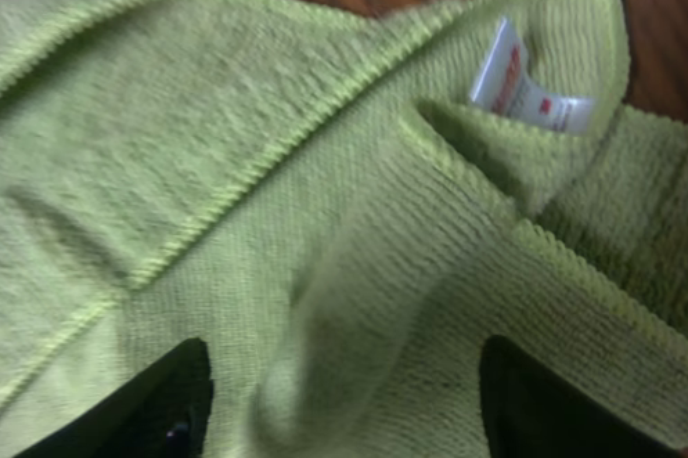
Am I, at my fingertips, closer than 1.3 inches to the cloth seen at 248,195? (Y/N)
N
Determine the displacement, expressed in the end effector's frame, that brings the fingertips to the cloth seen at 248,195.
1.0 inches to the left, 0.9 inches up, 1.6 inches forward
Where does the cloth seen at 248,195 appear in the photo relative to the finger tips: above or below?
above
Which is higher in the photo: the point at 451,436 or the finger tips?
the finger tips
